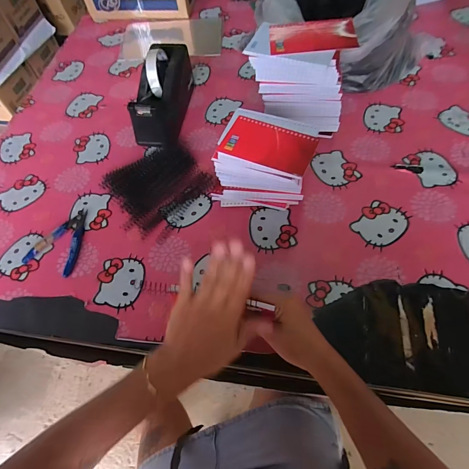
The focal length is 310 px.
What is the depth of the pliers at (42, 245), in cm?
51.5
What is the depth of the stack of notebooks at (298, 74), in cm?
53.9
